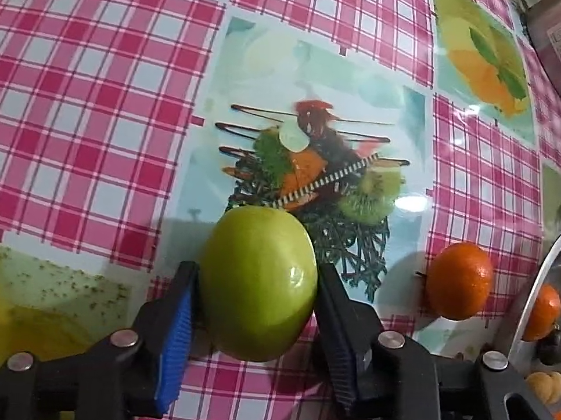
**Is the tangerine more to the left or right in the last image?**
right

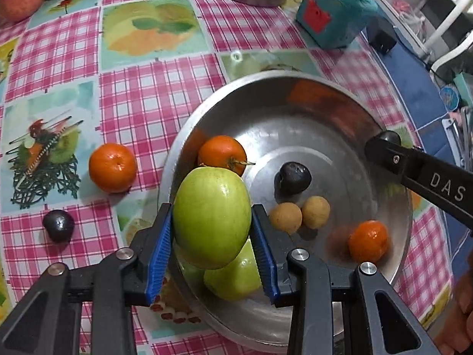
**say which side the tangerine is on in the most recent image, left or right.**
left

